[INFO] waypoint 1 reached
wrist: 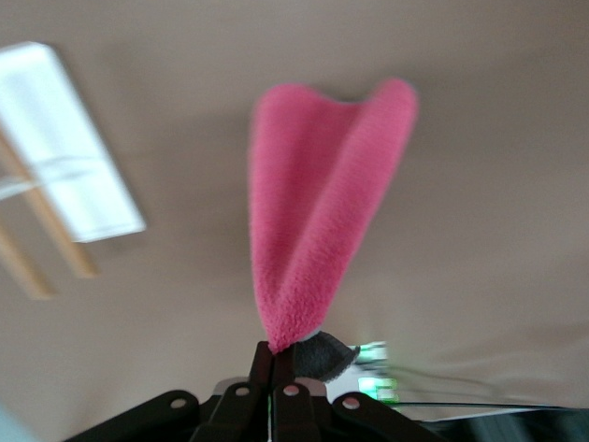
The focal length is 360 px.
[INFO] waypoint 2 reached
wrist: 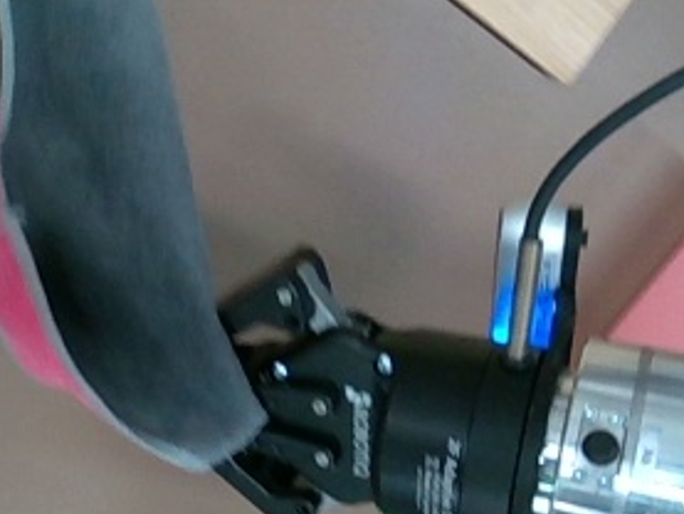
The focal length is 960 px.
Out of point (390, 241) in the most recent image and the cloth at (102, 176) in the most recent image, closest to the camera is the cloth at (102, 176) in the most recent image.
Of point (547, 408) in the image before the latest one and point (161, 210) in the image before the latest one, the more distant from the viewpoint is point (547, 408) in the image before the latest one.
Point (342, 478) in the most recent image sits 39.9 cm from the camera.
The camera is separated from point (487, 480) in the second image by 36.2 cm.
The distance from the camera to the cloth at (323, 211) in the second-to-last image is 20.4 cm.
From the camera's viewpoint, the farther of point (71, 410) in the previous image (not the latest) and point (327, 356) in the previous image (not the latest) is point (71, 410) in the previous image (not the latest).
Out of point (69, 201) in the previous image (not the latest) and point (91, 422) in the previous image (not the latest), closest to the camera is point (69, 201) in the previous image (not the latest).
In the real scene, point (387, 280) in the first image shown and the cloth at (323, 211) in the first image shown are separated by 37.9 cm, point to point.
